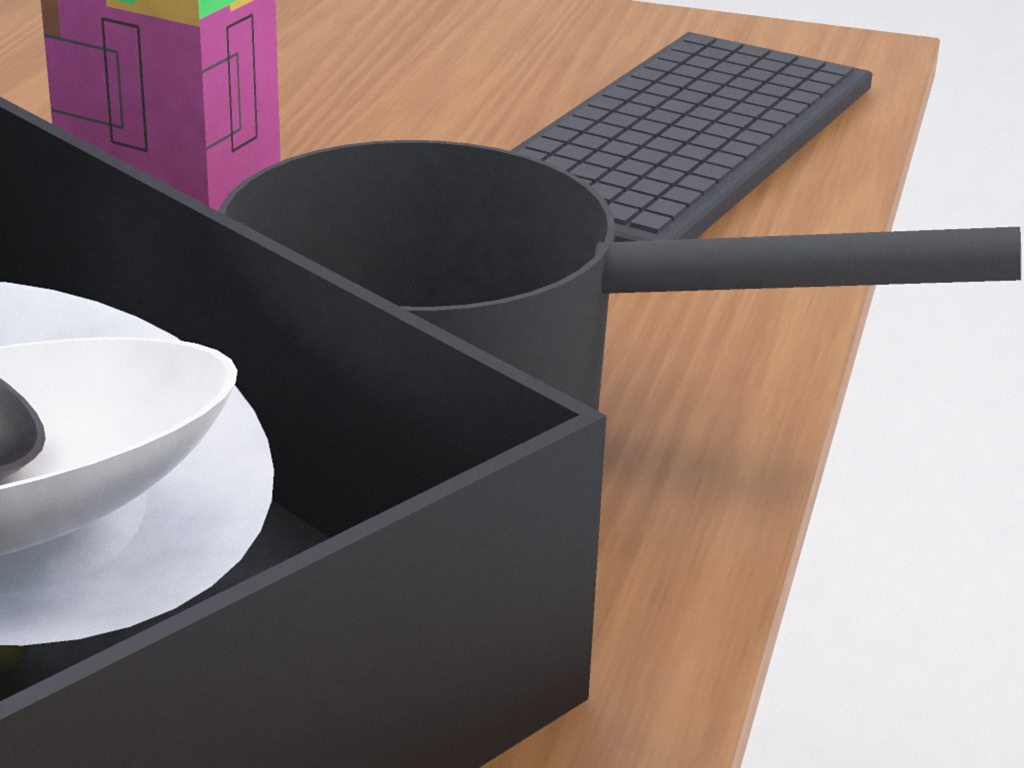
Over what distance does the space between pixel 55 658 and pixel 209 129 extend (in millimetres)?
322

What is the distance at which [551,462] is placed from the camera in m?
0.637

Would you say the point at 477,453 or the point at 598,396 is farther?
the point at 598,396

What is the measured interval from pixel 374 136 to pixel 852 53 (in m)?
0.349

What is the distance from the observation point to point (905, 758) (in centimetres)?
200.5

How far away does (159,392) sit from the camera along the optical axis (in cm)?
69.0

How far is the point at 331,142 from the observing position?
1144mm

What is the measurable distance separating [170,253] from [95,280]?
0.223ft

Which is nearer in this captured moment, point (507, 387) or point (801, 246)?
point (507, 387)

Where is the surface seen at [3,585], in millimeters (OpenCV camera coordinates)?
(-170, 67, 654)

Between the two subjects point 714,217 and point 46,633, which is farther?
point 714,217

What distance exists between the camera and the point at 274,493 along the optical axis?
806 millimetres

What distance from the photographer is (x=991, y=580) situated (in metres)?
2.282

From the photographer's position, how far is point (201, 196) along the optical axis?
962 mm

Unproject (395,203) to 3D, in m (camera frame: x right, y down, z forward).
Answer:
(-0.055, -0.085, 0.920)

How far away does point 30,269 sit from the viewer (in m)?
0.895

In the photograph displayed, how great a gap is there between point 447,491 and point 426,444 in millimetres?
112
